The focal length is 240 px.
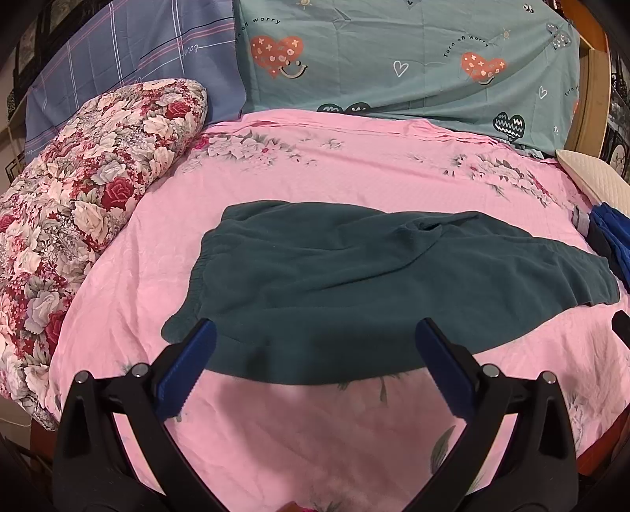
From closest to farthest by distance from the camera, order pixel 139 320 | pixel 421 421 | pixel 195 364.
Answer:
pixel 195 364
pixel 421 421
pixel 139 320

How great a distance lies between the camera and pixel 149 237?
0.294m

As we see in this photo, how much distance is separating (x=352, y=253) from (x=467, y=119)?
64.6 centimetres

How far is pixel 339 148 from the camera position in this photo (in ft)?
1.490

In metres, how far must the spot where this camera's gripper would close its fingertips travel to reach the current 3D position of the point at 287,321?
0.068

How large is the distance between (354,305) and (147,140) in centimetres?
48.6

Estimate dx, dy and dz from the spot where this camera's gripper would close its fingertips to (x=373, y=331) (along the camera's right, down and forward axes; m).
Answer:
(0.048, 0.031, 0.053)

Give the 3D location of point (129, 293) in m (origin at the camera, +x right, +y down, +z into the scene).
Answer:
(-0.207, 0.048, 0.209)

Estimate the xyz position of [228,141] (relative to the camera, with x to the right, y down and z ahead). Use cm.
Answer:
(-20.7, -26.4, 51.9)

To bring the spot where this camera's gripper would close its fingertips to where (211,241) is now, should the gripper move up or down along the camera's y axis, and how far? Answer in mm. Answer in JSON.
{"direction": "up", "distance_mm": 44}

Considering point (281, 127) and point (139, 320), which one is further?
point (281, 127)

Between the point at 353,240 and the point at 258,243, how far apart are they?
0.099 meters

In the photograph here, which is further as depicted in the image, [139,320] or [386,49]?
[386,49]

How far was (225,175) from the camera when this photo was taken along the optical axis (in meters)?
0.404

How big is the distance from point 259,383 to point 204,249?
146 millimetres

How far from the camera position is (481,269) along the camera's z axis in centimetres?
22.0

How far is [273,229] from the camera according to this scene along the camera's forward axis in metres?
0.262

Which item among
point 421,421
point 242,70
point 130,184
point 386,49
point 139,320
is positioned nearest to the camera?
point 421,421

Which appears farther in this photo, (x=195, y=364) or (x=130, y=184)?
(x=130, y=184)

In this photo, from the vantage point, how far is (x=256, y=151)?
1.537 ft

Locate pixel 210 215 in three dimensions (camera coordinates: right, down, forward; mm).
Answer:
(-150, -50, 324)

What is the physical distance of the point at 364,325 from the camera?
0.188 metres

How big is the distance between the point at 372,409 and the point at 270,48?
29.46 inches

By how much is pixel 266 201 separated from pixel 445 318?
0.822ft

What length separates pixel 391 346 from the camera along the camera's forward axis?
0.174 m

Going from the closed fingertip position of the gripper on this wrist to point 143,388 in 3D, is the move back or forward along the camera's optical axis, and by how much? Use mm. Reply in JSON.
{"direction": "back", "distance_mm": 76}

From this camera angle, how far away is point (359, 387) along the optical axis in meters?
0.156
